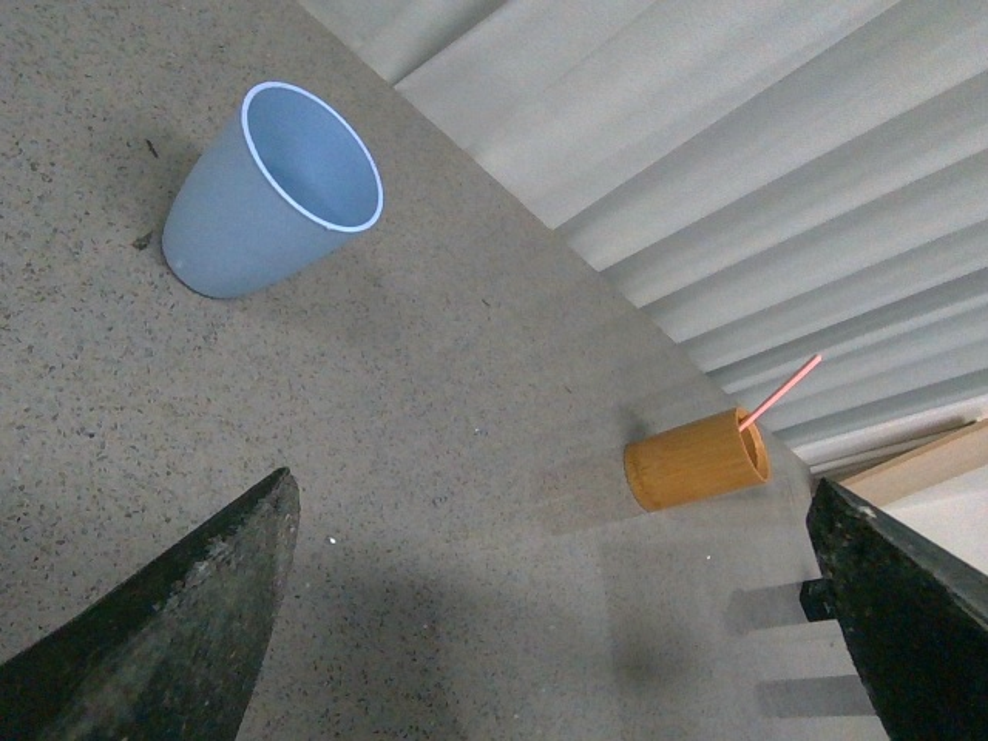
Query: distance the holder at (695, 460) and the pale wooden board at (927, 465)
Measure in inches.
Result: 29.0 in
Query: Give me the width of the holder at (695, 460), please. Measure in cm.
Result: 7.4 cm
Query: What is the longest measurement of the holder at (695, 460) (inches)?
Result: 5.7 in
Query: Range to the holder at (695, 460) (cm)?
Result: 60.7 cm
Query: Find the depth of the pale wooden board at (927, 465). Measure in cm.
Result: 107.4 cm
